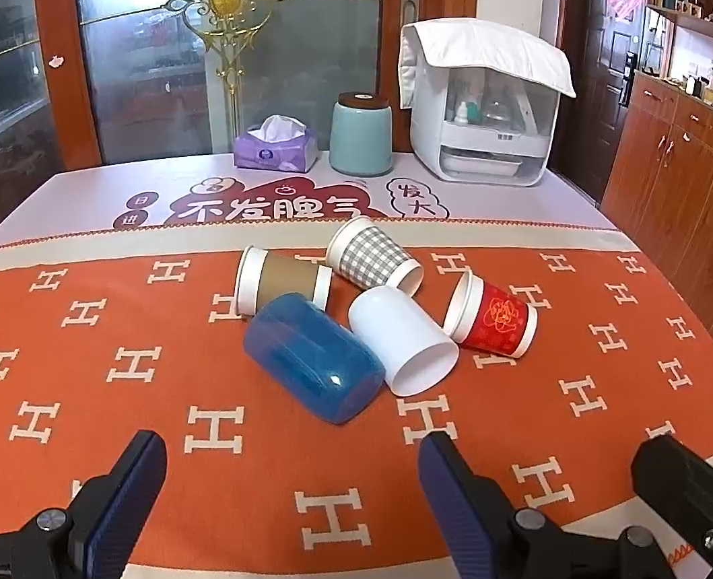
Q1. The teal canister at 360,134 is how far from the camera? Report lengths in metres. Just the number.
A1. 0.668

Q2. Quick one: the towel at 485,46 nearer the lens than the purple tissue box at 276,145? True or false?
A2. true

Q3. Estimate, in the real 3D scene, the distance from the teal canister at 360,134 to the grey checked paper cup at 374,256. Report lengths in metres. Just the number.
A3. 0.341

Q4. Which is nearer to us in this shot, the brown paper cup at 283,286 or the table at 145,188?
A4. brown paper cup

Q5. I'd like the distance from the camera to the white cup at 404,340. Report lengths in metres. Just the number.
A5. 0.330

